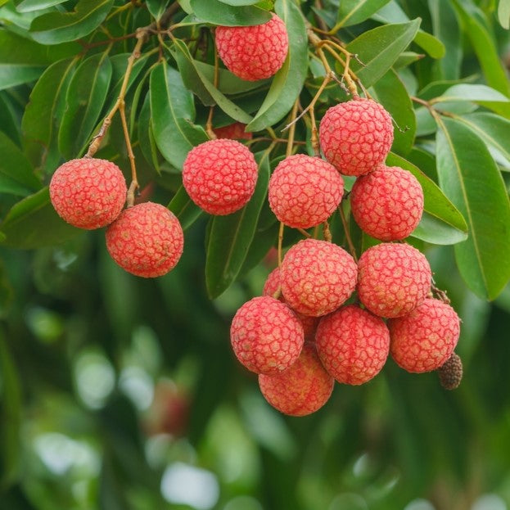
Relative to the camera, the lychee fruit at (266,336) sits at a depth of 56.9 centimeters.
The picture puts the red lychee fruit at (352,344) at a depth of 57.4 centimeters.
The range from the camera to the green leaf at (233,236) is 65.3 centimeters.
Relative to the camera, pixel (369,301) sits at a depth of 57.8 centimeters.
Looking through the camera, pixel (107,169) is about 58.7 centimeters away.
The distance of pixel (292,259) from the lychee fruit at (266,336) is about 3.4 centimeters.
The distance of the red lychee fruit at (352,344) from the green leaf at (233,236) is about 10.4 centimeters.
